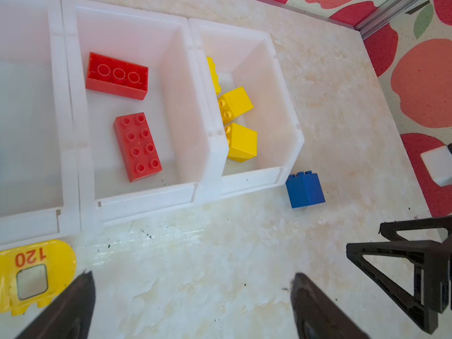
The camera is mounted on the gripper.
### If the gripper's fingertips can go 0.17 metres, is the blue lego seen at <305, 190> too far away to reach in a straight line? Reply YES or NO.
YES

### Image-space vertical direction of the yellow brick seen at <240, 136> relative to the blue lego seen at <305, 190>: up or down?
Up

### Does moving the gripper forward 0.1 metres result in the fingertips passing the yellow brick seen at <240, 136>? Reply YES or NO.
NO

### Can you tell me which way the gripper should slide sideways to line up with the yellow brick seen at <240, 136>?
Right

